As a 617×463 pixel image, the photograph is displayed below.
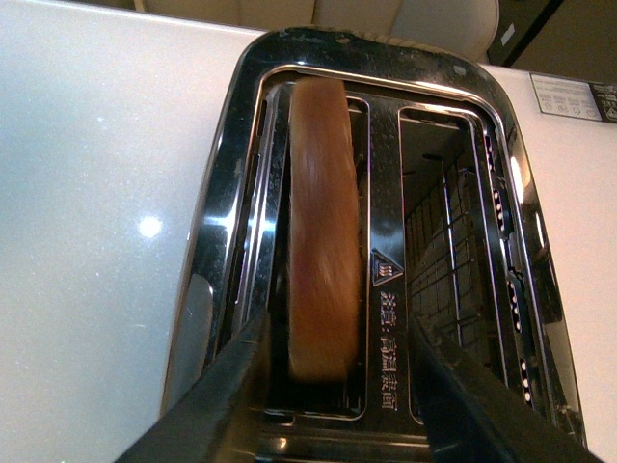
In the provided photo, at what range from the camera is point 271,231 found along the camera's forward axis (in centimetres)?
15.3

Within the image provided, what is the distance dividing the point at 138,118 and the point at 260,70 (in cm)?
26.3

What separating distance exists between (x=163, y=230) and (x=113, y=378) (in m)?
0.129

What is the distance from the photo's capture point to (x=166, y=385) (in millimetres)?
125

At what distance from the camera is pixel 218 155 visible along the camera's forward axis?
0.543ft

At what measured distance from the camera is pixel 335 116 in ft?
0.419

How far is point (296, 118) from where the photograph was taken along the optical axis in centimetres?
12.9

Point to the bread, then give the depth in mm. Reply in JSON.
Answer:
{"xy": [324, 221], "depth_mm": 114}

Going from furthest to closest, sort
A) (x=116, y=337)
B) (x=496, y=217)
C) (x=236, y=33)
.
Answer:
1. (x=236, y=33)
2. (x=116, y=337)
3. (x=496, y=217)

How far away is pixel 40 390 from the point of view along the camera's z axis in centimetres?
28.2

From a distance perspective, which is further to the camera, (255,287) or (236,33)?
(236,33)

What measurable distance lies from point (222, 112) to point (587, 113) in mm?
535

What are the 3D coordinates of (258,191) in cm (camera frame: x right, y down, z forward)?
(-2.1, -1.9, 16.0)

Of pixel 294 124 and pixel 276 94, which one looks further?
pixel 276 94

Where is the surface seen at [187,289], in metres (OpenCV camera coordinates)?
(-0.044, 0.020, 0.140)

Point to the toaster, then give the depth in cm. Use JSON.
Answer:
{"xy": [386, 68], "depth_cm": 19.6}

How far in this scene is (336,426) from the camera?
12.3 cm

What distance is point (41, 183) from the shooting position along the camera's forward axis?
35.0 cm

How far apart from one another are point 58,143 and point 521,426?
433 millimetres
